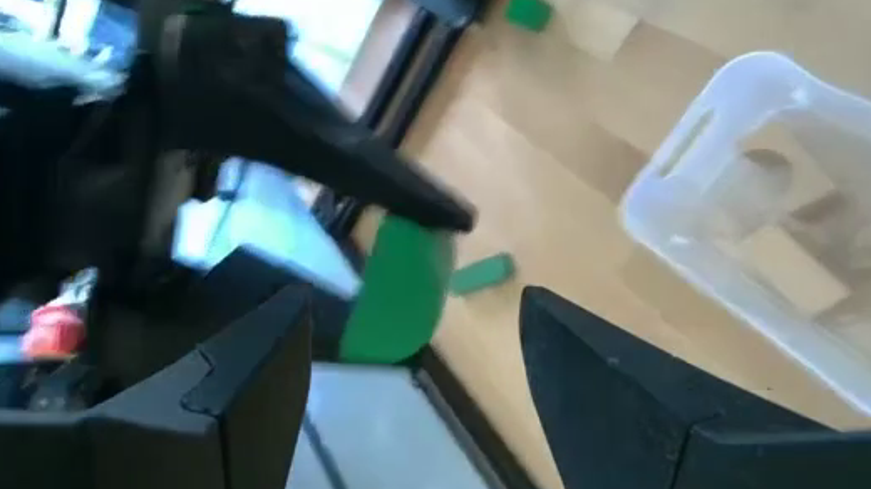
How long is the green block @ (399, 293) in reality? No need to be exact. Reply in plain English.
Physically, the green block @ (399, 293) is about 38 millimeters in length.
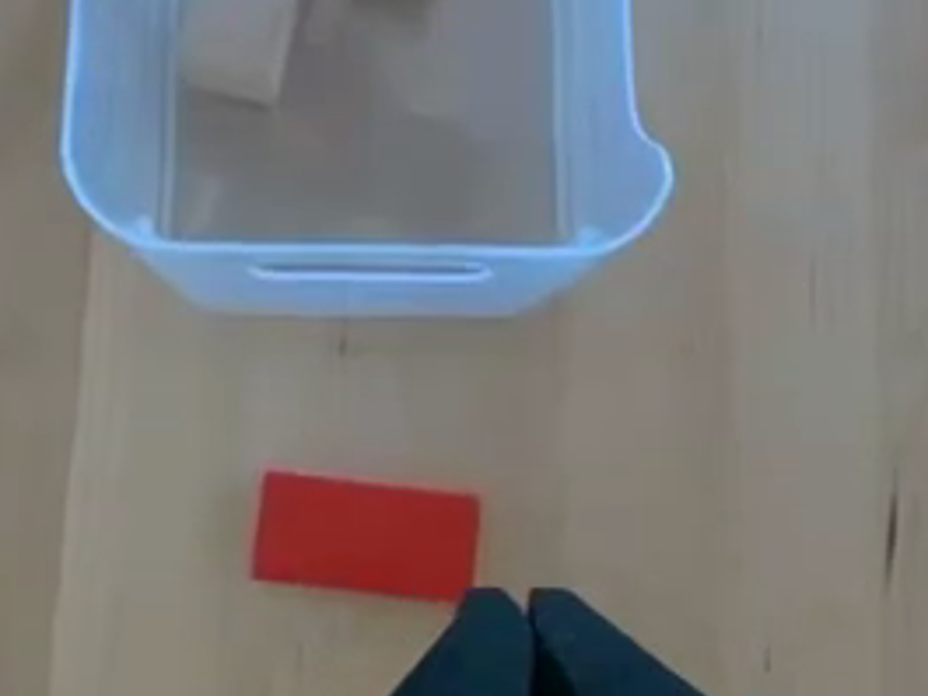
How long is the red block @ (365, 536) in reality? No need to be exact. Reply in plain English.
Physically, the red block @ (365, 536) is about 60 millimeters in length.
